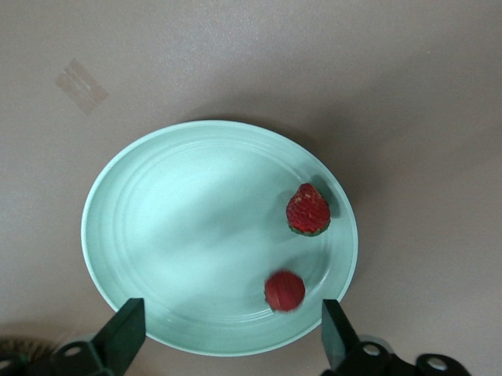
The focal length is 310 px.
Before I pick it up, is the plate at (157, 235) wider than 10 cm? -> yes
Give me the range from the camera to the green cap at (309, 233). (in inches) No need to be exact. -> Looks like 8 in.
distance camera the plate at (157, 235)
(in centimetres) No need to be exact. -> I'd estimate 24 cm.
